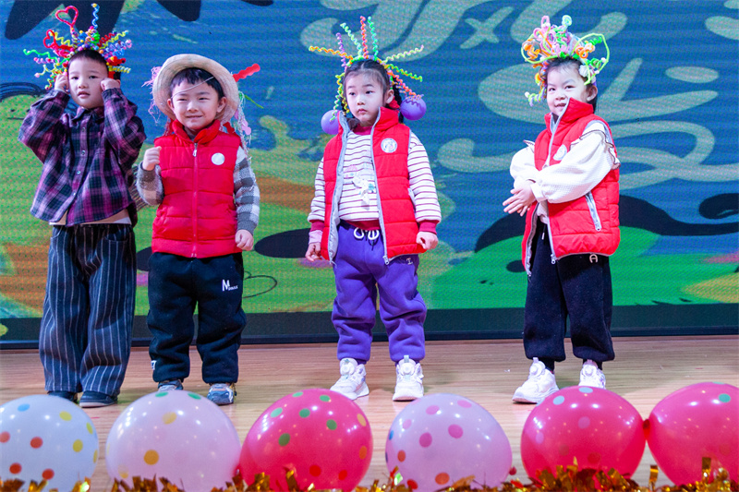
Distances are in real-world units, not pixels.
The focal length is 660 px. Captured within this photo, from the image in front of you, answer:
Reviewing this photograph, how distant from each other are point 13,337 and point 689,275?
3.65 m

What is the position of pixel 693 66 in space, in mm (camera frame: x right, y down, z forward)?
(1740, -963, 3545)

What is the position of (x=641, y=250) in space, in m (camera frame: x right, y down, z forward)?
(1.46, 0.02, 3.55)

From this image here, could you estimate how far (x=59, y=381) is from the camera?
7.38 ft

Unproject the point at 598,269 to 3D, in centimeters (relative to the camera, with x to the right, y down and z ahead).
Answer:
(76, 8, 219)

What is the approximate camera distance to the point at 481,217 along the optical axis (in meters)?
3.55

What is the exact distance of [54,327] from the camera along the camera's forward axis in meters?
2.27

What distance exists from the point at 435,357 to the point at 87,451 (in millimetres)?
1979

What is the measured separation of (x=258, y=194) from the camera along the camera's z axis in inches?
94.0

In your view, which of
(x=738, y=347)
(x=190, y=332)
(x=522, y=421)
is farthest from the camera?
(x=738, y=347)

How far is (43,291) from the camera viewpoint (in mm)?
3525

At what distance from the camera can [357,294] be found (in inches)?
93.4

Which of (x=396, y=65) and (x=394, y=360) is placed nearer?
(x=394, y=360)

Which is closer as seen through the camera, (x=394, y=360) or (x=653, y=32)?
(x=394, y=360)

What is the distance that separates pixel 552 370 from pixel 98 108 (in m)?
1.86

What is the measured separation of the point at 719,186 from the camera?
11.7 feet

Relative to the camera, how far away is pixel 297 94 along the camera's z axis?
354cm

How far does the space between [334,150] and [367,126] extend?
152mm

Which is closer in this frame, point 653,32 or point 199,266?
point 199,266

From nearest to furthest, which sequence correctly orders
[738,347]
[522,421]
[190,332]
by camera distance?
[522,421], [190,332], [738,347]

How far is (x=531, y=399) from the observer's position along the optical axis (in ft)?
7.02

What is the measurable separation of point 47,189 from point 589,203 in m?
1.85

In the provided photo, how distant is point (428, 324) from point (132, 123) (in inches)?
76.2
